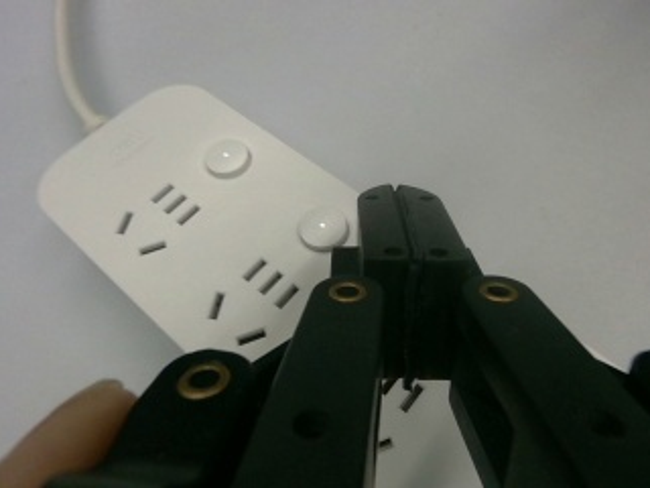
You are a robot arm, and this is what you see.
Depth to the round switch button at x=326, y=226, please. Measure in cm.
13.3 centimeters
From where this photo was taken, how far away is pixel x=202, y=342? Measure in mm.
121 millimeters
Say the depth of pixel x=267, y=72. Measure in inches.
8.4 inches
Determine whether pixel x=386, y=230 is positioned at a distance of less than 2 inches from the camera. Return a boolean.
false
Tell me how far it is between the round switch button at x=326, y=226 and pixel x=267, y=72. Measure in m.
0.114 meters
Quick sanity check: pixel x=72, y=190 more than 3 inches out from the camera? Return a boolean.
true
